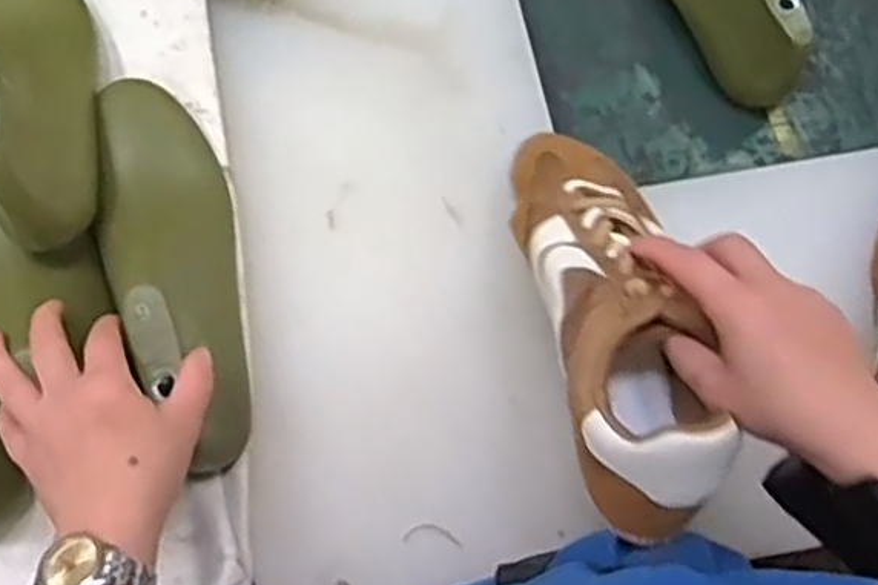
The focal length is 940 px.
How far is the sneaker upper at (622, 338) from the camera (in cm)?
51.9
